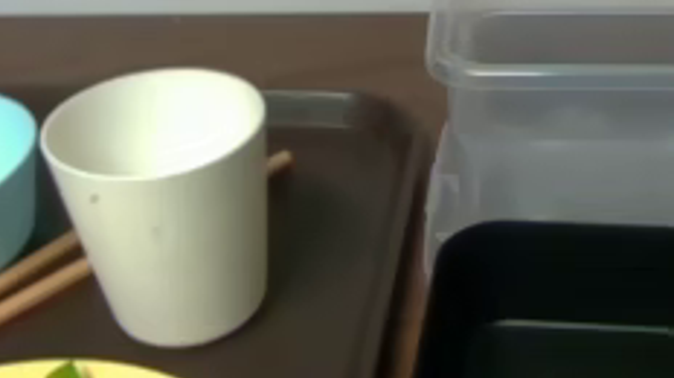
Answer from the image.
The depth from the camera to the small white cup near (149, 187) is 29.8 centimetres.
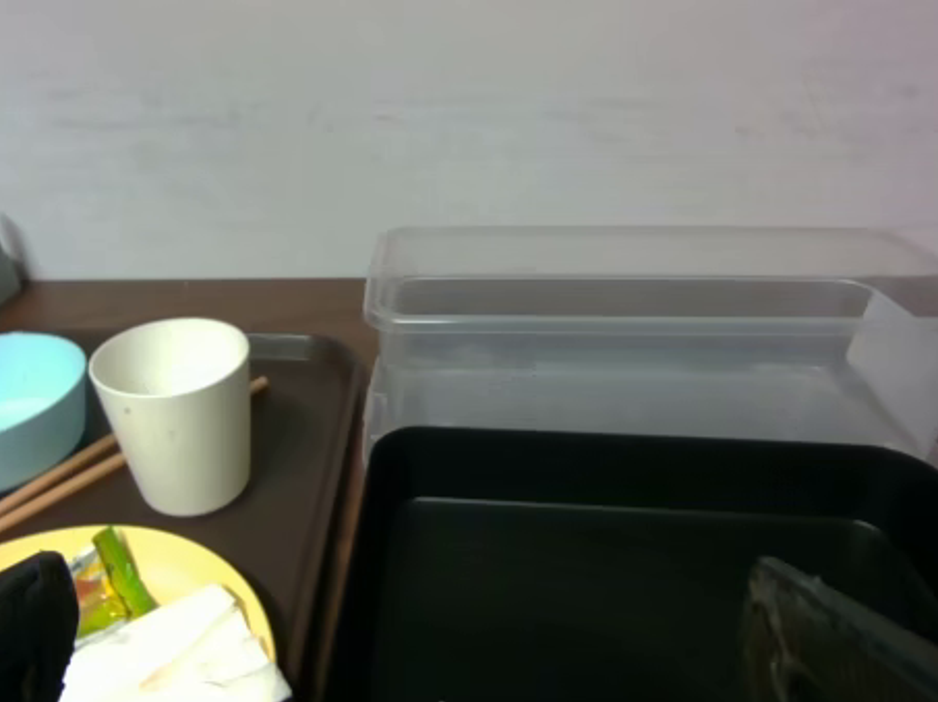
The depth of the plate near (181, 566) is 30.9 centimetres.
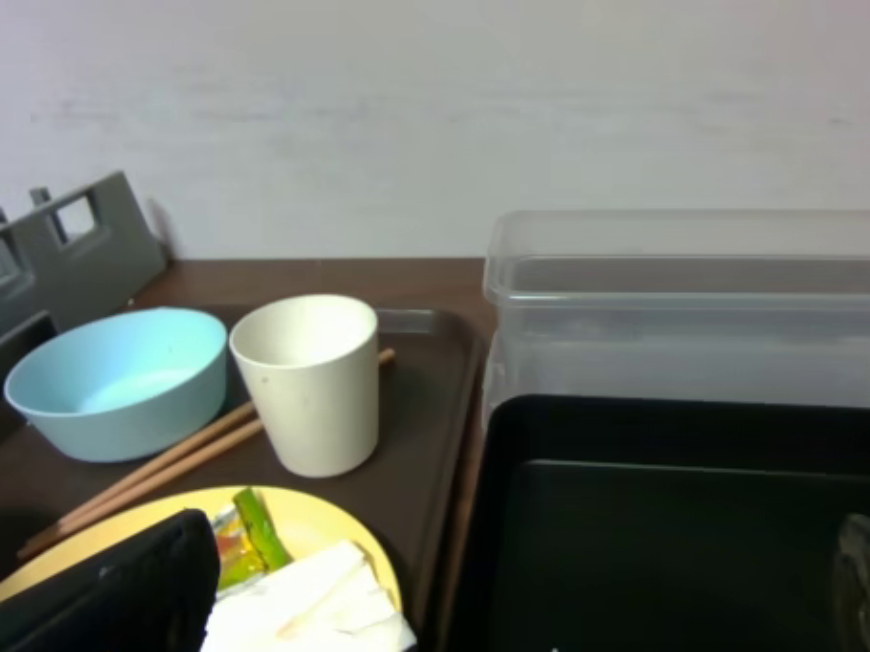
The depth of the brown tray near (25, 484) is 34.4 centimetres.
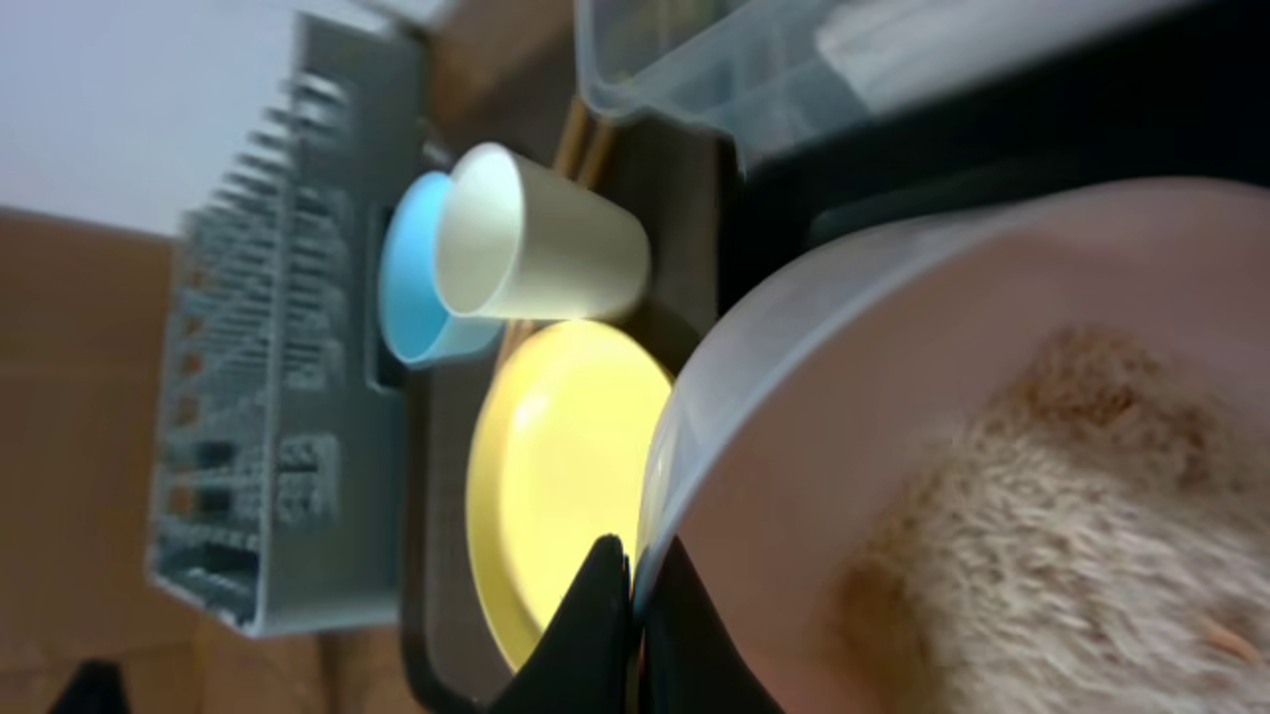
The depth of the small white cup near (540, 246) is 26.0 centimetres.
